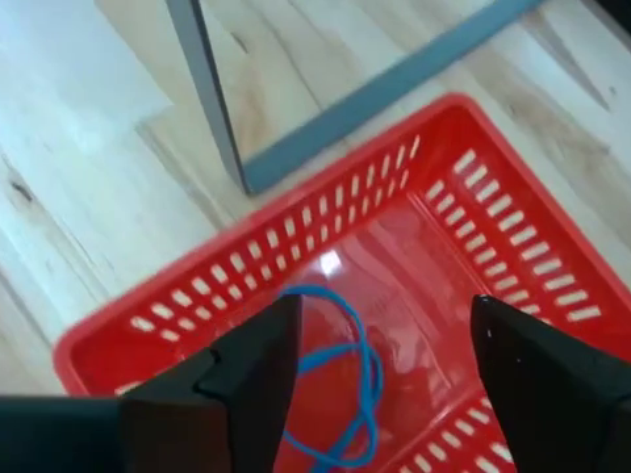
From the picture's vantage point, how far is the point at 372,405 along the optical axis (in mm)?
172

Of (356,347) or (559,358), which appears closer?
(559,358)

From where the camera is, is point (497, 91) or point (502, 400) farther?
point (497, 91)

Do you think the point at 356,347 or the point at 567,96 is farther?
the point at 567,96

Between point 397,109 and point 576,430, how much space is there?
17.3 cm

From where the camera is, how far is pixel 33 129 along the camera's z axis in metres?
0.20

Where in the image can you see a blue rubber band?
(343, 361)

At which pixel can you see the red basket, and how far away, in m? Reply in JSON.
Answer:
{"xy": [359, 302], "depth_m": 0.182}

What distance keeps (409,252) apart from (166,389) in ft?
0.47

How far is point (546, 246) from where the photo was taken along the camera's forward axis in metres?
0.15

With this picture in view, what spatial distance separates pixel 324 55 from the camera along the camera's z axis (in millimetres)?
214

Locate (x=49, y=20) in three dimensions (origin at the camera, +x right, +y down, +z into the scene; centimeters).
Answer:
(-12.5, -10.2, 21.0)

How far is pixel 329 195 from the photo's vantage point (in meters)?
0.14

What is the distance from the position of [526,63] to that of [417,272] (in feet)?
0.44

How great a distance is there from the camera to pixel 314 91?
0.21 m

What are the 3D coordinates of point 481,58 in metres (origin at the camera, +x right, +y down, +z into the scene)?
(0.088, -0.094, 0.220)

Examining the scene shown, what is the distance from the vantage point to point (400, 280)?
185 millimetres

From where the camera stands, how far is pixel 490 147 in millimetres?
145

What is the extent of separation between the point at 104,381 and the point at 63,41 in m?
0.17
